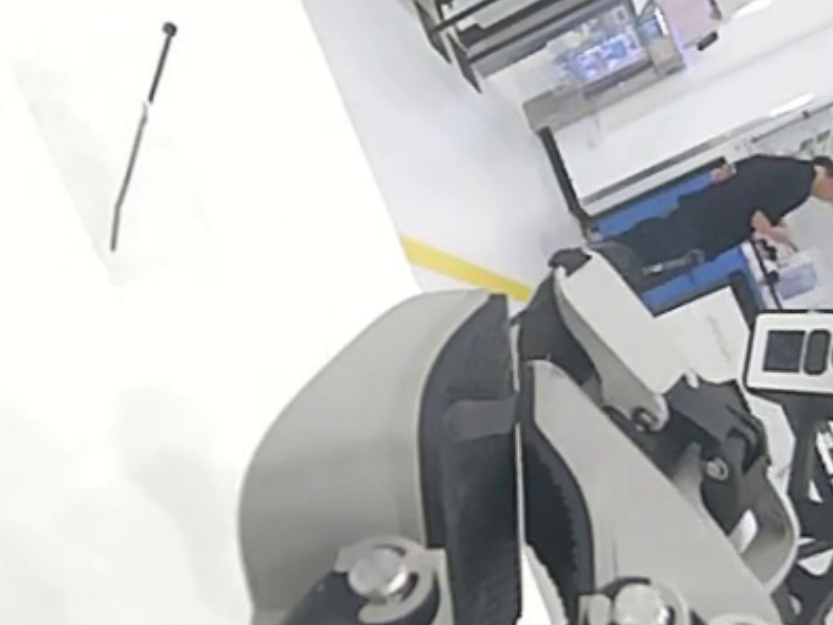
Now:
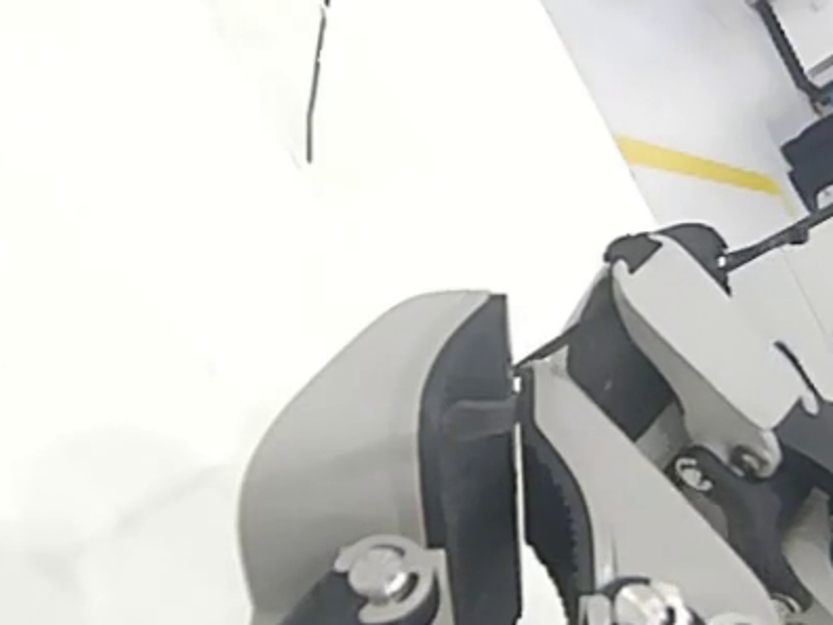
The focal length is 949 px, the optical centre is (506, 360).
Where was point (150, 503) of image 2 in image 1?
out of view
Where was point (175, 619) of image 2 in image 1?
out of view
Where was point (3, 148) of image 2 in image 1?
out of view
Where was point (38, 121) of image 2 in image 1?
out of view
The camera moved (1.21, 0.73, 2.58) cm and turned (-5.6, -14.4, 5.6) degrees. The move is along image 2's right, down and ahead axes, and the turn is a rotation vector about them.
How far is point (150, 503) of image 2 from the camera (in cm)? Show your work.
Same point in image 1: out of view, so can't triangulate
Depth ≈ 24.2 cm
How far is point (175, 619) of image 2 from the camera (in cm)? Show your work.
Same point in image 1: out of view, so can't triangulate
Depth ≈ 23.3 cm
